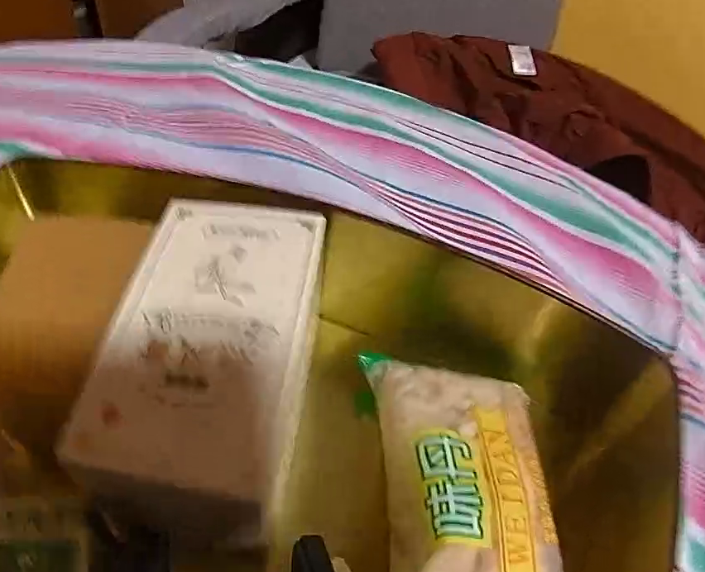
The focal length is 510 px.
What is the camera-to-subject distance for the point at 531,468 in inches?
5.17

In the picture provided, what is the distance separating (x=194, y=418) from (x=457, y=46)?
730 mm

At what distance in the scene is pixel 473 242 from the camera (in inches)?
9.40

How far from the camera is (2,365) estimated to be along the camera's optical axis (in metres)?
0.11

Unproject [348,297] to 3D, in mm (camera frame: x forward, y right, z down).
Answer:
(186, -1, 4)

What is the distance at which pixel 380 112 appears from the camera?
0.32 meters

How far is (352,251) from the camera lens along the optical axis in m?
0.17

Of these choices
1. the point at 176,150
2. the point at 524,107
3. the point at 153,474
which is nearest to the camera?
the point at 153,474

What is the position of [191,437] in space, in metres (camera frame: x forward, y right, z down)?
(0.106, -0.036, 0.034)

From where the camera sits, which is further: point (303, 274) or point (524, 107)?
point (524, 107)

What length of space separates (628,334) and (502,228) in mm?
114

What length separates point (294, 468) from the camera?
0.501ft

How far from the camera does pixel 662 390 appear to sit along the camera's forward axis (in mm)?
134

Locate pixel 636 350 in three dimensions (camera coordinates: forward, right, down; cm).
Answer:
(14.3, 9.1, 1.4)

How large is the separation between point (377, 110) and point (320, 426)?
23.2 centimetres

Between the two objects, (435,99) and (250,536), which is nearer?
(250,536)

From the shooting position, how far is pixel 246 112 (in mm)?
305

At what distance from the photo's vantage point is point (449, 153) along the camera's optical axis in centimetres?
29.7

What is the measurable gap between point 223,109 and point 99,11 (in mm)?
866

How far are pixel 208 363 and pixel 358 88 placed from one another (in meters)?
0.28

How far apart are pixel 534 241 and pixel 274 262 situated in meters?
0.15

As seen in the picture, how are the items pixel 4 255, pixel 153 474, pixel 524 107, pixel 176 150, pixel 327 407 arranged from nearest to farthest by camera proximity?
1. pixel 153 474
2. pixel 327 407
3. pixel 4 255
4. pixel 176 150
5. pixel 524 107

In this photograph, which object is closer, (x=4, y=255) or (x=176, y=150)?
(x=4, y=255)
